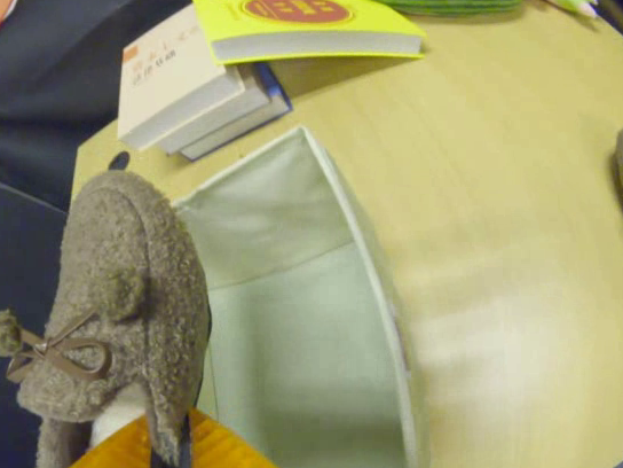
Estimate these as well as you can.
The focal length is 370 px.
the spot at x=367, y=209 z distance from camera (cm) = 39
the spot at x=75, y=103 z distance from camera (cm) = 66
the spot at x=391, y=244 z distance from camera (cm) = 36
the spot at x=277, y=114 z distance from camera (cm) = 48
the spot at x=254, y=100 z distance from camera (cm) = 43
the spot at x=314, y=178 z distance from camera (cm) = 25
